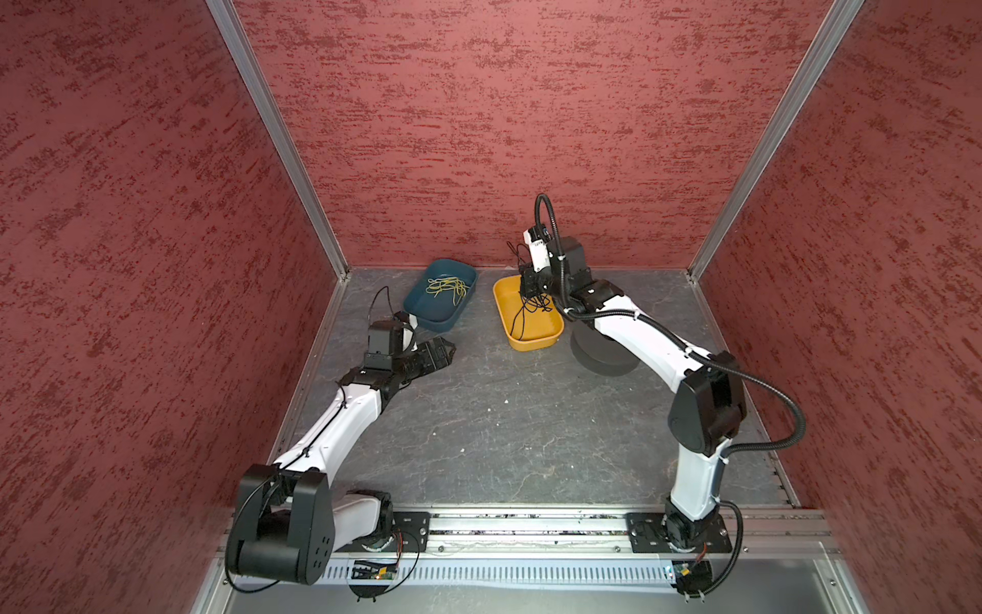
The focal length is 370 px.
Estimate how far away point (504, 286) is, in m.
1.121
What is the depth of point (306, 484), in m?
0.416
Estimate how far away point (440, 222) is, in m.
1.126
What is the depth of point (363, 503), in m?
0.615
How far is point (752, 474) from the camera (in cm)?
83.9
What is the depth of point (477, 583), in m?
0.711
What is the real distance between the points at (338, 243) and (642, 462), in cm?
108.1
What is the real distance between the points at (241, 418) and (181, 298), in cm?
30.1
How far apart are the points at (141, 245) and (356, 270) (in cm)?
68.0
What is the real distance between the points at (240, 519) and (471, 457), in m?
0.514
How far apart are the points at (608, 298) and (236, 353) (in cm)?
76.6
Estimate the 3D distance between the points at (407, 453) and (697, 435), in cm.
63.0
